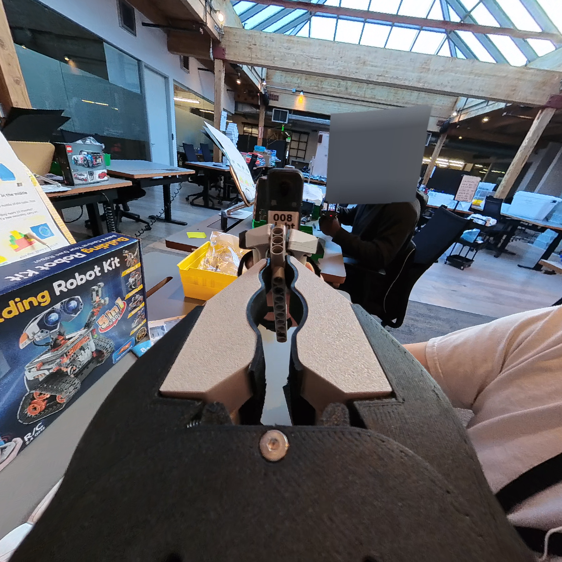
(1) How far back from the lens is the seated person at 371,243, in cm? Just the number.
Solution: 109.8
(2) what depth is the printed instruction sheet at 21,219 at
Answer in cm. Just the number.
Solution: 38.0
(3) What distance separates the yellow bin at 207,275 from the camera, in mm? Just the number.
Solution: 621
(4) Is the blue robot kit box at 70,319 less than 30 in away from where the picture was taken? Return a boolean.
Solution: true
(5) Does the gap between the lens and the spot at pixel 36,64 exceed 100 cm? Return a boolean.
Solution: true
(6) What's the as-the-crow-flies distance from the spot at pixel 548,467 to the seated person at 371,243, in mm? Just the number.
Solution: 951
